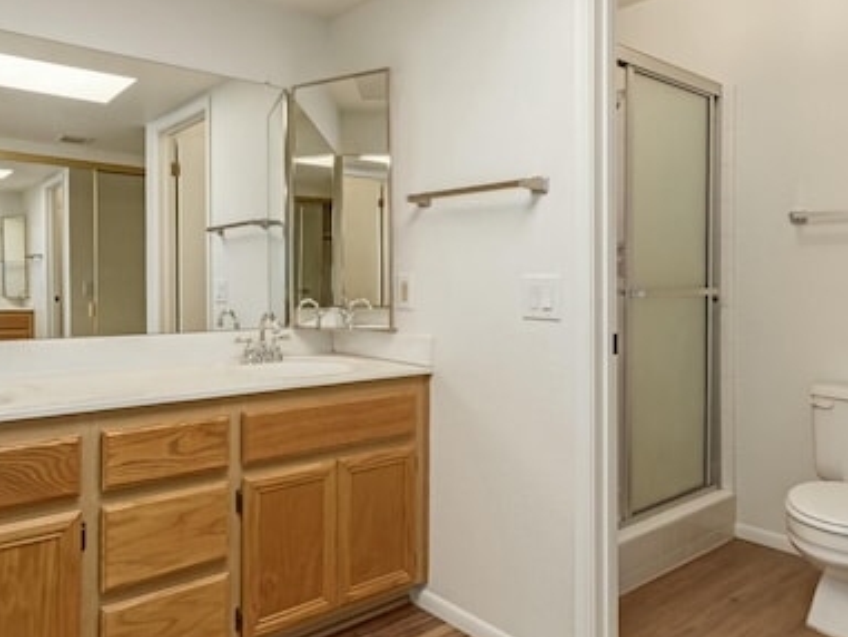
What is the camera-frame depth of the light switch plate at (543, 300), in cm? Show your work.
Edges: (541, 273), (541, 321)
True size parallel to the image plane ≈ 14.4 cm
Apparent size = 321 − 273 = 48 px
Focal length ≈ 660 px
Depth = focal length × true size / apparent size = 660 × 14.4 / 48 = 198.0 cm
